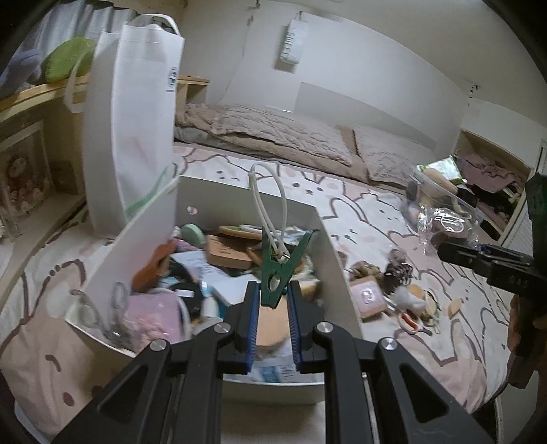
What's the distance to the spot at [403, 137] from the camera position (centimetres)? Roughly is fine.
117 cm.
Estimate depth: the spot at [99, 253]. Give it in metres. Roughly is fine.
0.27 m.
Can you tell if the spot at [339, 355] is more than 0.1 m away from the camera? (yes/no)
No.
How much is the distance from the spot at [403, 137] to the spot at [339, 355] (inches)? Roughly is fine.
64 in.
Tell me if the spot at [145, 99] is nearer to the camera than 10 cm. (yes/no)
No.
